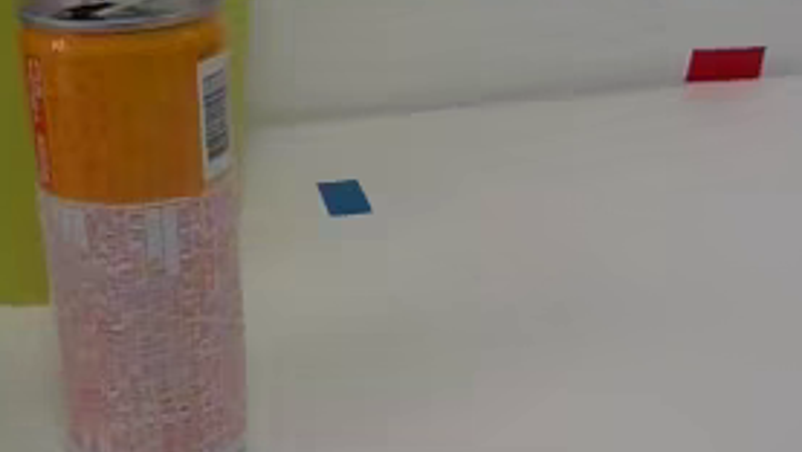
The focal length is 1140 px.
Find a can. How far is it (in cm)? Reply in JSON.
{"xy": [128, 105], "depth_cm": 26.6}
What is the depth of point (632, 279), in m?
0.41
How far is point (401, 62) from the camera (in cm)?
59.0
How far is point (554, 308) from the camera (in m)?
0.40
